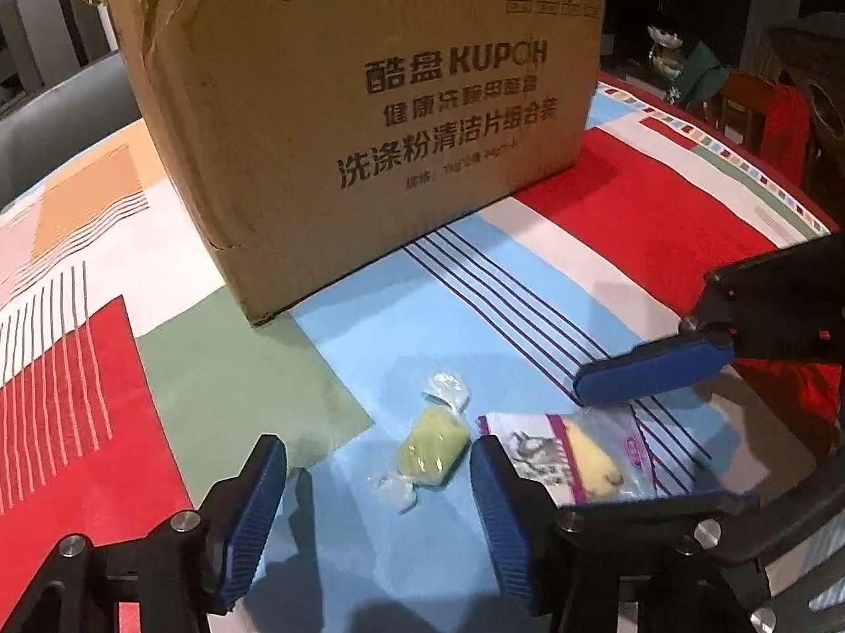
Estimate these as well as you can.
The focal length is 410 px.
Operator: Find the true width of the soft pale-green candy. Answer in cm.
Robot: 1.8 centimetres
Operator: Sanity check: how long is the soft pale-green candy really, in cm?
Robot: 2.6 centimetres
Operator: i need the depth for the soft pale-green candy
Answer in cm.
Robot: 12.9 centimetres
Operator: Depth estimate for the cardboard box, please. Answer in cm.
Robot: 11.6 centimetres
